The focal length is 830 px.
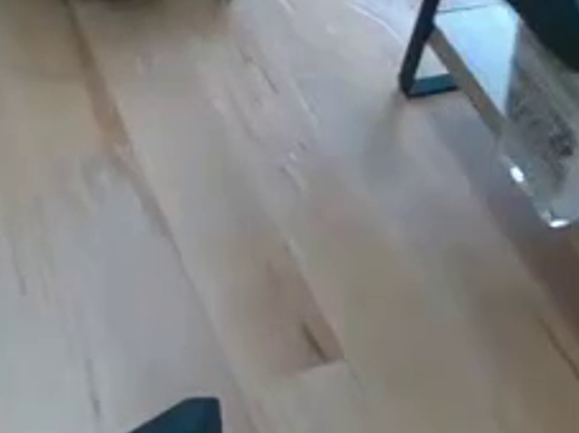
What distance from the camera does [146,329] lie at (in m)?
0.314

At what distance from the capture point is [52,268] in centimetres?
32.5

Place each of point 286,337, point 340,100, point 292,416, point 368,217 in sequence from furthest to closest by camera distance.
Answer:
point 340,100, point 368,217, point 286,337, point 292,416

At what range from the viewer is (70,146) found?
364mm

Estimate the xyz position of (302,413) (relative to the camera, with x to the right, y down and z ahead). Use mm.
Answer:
(5, 73, 300)

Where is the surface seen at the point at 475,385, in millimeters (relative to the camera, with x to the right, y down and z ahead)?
(74, 67, 319)

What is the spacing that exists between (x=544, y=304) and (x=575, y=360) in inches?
1.13

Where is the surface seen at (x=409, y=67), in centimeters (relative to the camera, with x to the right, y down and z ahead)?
(6.0, -7.3, 41.0)

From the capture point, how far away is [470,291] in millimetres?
348

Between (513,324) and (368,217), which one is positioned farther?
(368,217)

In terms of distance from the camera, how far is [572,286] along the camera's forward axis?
0.359 metres

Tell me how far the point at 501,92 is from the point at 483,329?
0.105 meters

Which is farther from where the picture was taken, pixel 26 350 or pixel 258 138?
pixel 258 138

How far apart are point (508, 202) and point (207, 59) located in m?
0.161

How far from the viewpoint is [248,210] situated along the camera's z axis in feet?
1.174

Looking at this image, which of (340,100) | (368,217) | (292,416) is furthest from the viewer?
(340,100)

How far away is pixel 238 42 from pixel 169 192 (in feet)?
0.344

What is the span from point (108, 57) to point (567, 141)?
9.19 inches

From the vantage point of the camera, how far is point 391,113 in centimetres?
41.0

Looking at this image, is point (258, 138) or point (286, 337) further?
point (258, 138)

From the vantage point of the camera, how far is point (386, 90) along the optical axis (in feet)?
1.375

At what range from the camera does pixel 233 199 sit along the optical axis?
36.0 cm

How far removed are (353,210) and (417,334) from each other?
6.7 cm
